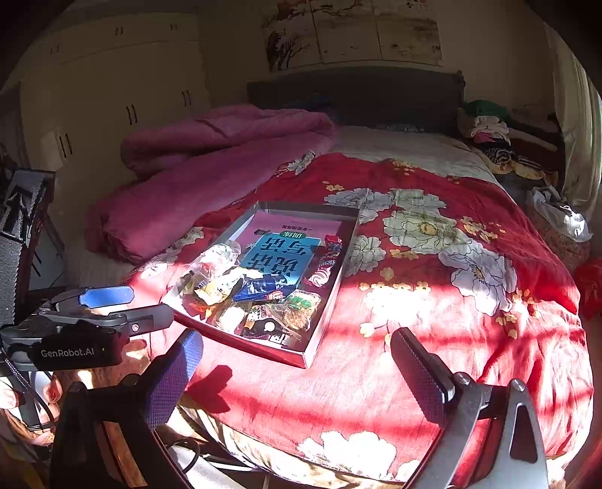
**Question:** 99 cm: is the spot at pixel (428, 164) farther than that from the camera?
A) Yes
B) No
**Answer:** B

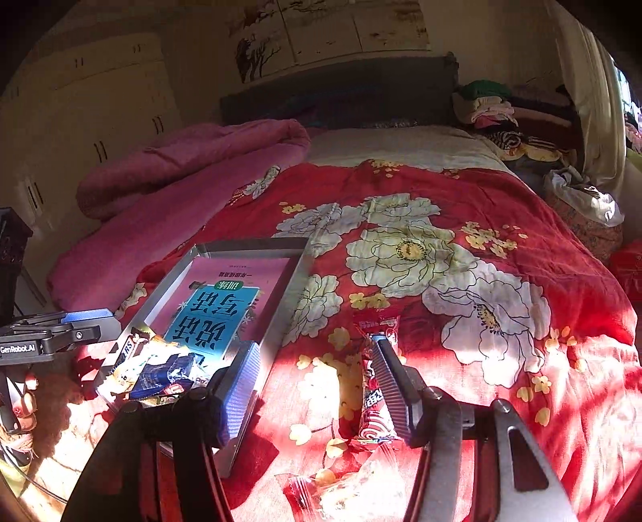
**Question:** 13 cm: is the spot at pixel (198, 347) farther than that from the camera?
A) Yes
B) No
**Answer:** A

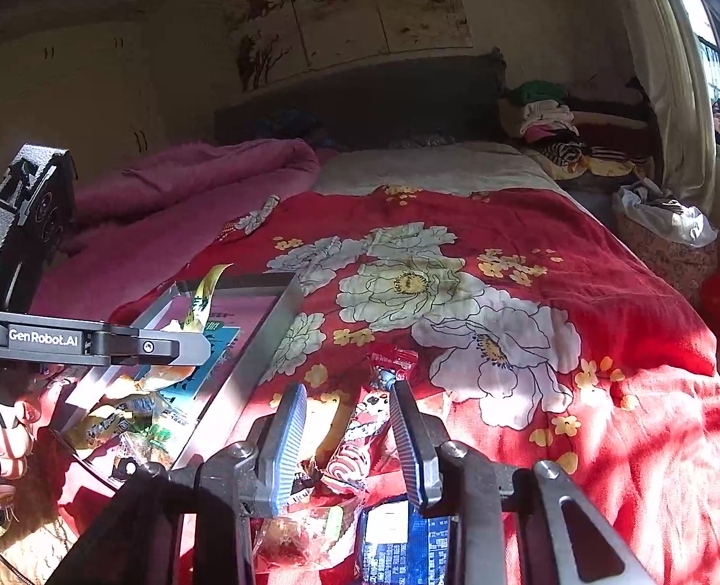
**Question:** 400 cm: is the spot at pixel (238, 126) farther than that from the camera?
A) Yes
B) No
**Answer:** B

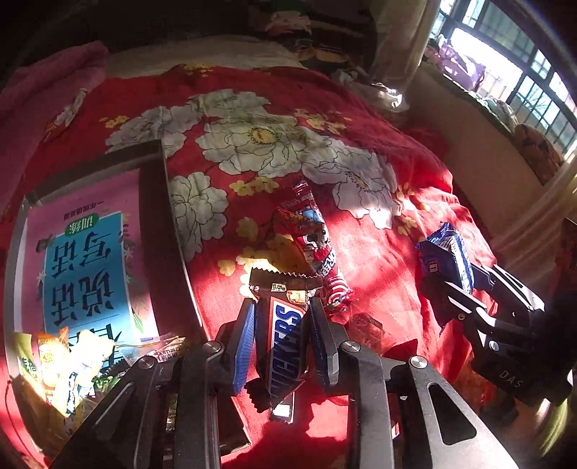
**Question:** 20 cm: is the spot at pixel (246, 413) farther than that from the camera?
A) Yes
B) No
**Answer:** B

